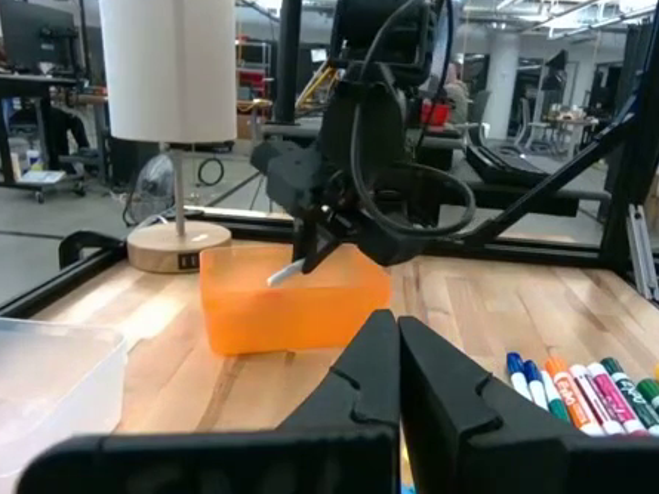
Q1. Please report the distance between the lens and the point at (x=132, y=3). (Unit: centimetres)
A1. 47.5cm.

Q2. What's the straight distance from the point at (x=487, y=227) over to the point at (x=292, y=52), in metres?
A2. 0.513m.

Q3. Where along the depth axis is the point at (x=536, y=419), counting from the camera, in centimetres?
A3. 6.1cm.

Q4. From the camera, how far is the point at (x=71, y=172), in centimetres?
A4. 351.9cm.

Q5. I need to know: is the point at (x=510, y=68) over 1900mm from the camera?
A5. Yes.

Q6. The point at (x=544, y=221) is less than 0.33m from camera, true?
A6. No.

